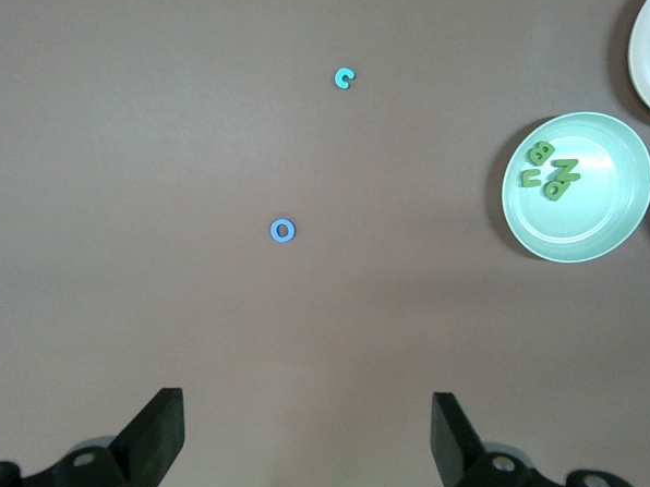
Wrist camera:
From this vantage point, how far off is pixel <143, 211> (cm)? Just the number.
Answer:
60.0
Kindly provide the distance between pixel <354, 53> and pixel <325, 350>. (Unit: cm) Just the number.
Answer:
41.5
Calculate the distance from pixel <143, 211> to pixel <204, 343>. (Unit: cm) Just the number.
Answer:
21.1
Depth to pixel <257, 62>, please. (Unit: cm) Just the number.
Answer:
55.8
